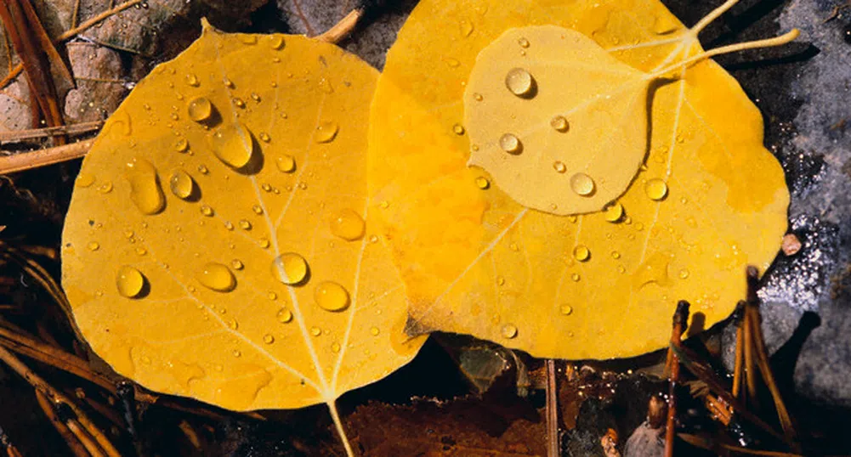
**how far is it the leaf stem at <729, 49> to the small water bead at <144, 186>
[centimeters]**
7.9 centimeters

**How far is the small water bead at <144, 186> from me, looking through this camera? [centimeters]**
12.3 centimeters

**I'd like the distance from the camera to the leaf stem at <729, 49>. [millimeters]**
122 millimeters

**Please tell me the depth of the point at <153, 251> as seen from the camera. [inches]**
4.9 inches

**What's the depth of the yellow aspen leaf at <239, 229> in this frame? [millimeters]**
125 millimeters

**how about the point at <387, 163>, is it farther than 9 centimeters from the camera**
yep

